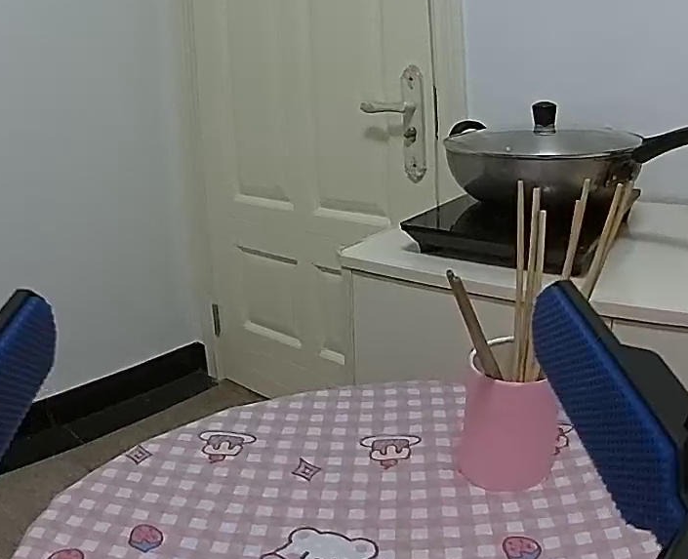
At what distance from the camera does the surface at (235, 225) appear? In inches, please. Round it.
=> 69 in.
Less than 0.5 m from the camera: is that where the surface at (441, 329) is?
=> No.
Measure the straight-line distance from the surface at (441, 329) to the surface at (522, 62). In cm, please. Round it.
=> 59 cm.
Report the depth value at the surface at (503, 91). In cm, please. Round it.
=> 112 cm.
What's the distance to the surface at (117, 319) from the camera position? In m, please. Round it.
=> 1.77 m.
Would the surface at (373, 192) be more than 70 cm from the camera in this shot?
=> Yes.
